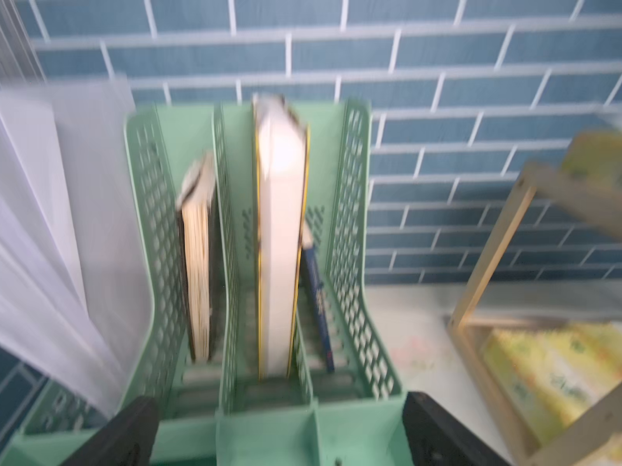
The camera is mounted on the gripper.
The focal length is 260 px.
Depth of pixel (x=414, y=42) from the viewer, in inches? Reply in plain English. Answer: In camera coordinates, pixel (x=414, y=42) has a depth of 13.2 inches.
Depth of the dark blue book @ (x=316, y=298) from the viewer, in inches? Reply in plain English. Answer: In camera coordinates, the dark blue book @ (x=316, y=298) has a depth of 10.2 inches.
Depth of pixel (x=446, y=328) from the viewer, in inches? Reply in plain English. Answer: In camera coordinates, pixel (x=446, y=328) has a depth of 16.1 inches.
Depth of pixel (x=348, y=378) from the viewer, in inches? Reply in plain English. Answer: In camera coordinates, pixel (x=348, y=378) has a depth of 12.8 inches.
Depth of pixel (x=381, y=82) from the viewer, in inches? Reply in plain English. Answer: In camera coordinates, pixel (x=381, y=82) has a depth of 13.8 inches.
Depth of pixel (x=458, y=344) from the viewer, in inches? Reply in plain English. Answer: In camera coordinates, pixel (x=458, y=344) has a depth of 14.9 inches.
